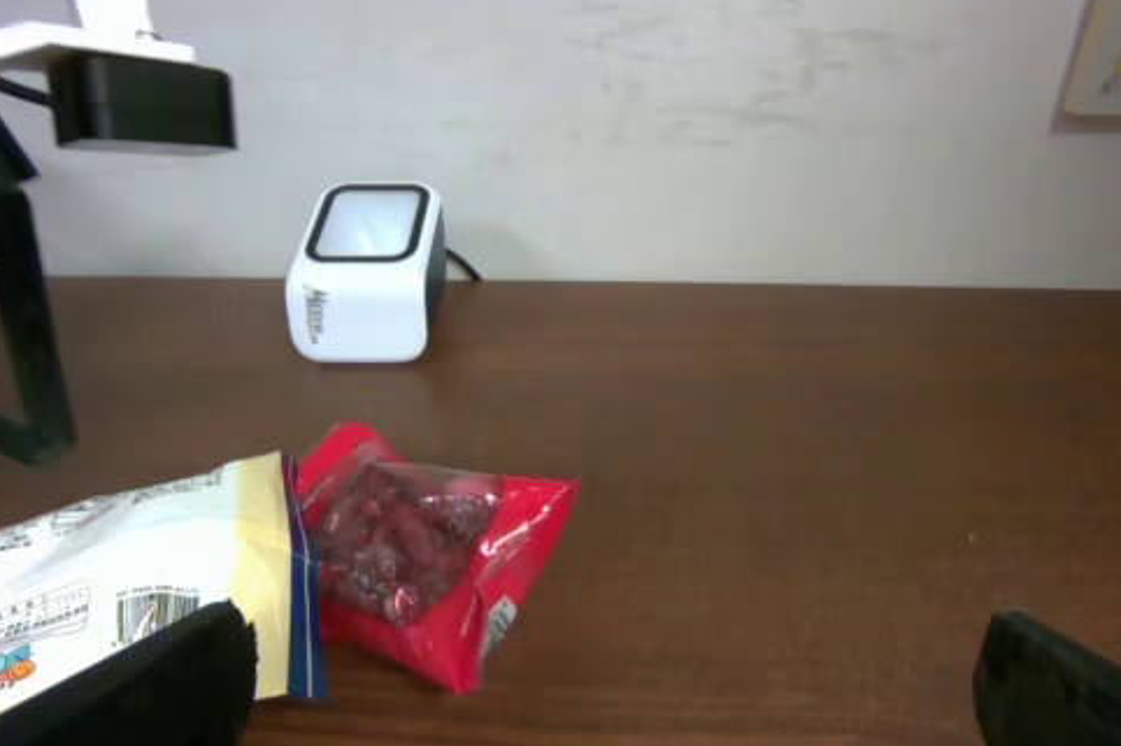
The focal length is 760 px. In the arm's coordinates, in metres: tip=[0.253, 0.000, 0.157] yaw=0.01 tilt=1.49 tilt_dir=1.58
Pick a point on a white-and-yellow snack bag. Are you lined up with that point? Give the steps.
White-and-yellow snack bag: at (87, 593)
Spot straight below the gripper: below the image
Error right in the image ~ -0.170 m
Error up in the image ~ 0.108 m
Image right, in the arm's axes = (cos(yaw), sin(yaw)) = (cos(0.01), sin(0.01)) = (1.000, 0.010)
Image up, in the arm's axes = (-sin(yaw), cos(yaw)) = (-0.010, 1.000)
Move = error right * image right + error up * image up = -0.170 * (1.000, 0.010) + 0.108 * (-0.010, 1.000) = (-0.171, 0.106) m
New position = tip + move = (0.253, 0.000) + (-0.171, 0.106) = (0.082, 0.106) m
Distance to move = sqrt((-0.171)**2 + 0.106**2) = 0.201 m
Lined up (within 0.02 m)? 0.201 >= 0.02, so no
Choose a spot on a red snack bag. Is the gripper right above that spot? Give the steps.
Red snack bag: at (422, 544)
Spot straight below the gripper: below the image
Error right in the image ~ -0.075 m
Error up in the image ~ 0.159 m
Image right, in the arm's axes = (cos(yaw), sin(yaw)) = (cos(0.01), sin(0.01)) = (1.000, 0.010)
Image up, in the arm's axes = (-sin(yaw), cos(yaw)) = (-0.010, 1.000)
Move = error right * image right + error up * image up = -0.075 * (1.000, 0.010) + 0.159 * (-0.010, 1.000) = (-0.077, 0.158) m
New position = tip + move = (0.253, 0.000) + (-0.077, 0.158) = (0.176, 0.158) m
Distance to move = sqrt((-0.077)**2 + 0.158**2) = 0.176 m
Lined up (within 0.02 m)? 0.176 >= 0.02, so no
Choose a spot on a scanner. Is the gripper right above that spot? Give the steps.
Scanner: at (368, 268)
Spot straight below the gripper: below the image
Error right in the image ~ -0.159 m
Error up in the image ~ 0.385 m
Image right, in the arm's axes = (cos(yaw), sin(yaw)) = (cos(0.01), sin(0.01)) = (1.000, 0.010)
Image up, in the arm's axes = (-sin(yaw), cos(yaw)) = (-0.010, 1.000)
Move = error right * image right + error up * image up = -0.159 * (1.000, 0.010) + 0.385 * (-0.010, 1.000) = (-0.163, 0.383) m
New position = tip + move = (0.253, 0.000) + (-0.163, 0.383) = (0.090, 0.383) m
Distance to move = sqrt((-0.163)**2 + 0.383**2) = 0.416 m
Lined up (within 0.02 m)? 0.416 >= 0.02, so no
